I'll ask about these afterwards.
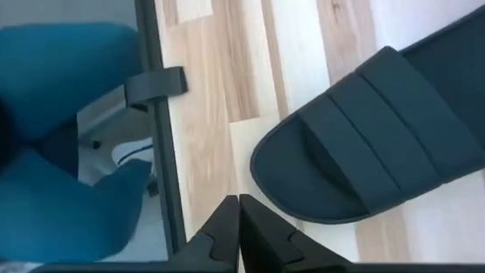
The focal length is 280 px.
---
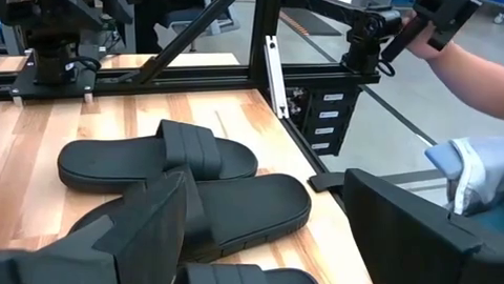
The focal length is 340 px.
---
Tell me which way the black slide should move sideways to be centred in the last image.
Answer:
Right
